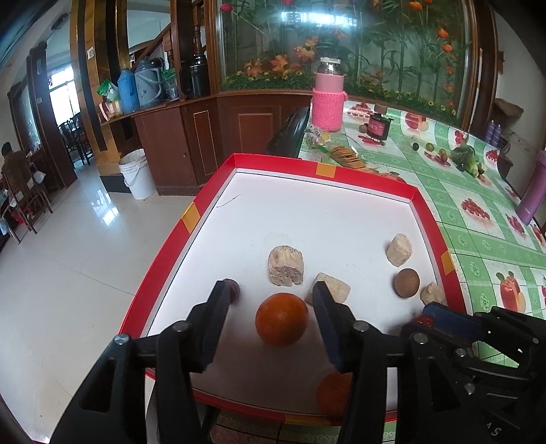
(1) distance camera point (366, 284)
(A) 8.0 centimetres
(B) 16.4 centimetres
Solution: B
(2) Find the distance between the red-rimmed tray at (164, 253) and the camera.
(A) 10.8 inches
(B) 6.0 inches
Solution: B
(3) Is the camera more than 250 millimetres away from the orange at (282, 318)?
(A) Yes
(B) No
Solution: B
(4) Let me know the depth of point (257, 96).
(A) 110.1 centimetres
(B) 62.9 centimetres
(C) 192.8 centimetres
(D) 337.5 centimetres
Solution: A
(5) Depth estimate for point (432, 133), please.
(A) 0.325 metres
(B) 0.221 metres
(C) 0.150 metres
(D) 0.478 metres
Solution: D
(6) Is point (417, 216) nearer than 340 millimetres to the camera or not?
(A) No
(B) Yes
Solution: B
